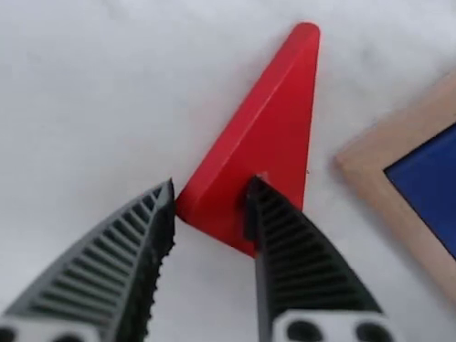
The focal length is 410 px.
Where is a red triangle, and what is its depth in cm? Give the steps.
Position in the image: (263, 141)
Opposite edges: (236, 113), (306, 162)
Span in the image = sqrt((306 - 236)^2 + (162 - 113)^2) = 85 px
Actual span ≈ 2.8 cm
Depth = focal length * actual span / span in the image = 410 * 2.8 / 85 = 13.5 cm
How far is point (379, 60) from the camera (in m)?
0.12
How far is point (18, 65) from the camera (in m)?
0.12
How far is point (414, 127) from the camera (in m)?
0.12
